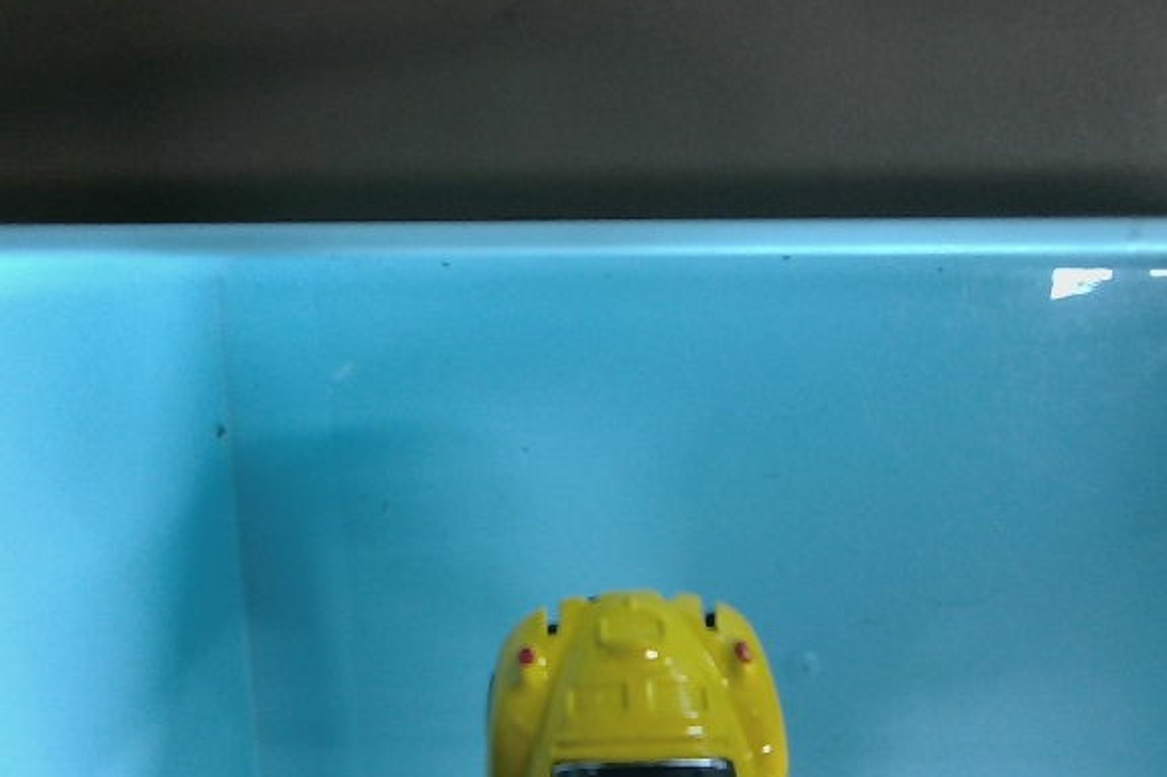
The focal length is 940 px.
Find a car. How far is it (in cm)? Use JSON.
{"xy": [636, 713], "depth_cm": 13.3}
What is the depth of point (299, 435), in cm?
24.1
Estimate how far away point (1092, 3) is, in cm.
20.9
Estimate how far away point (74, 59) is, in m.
0.23
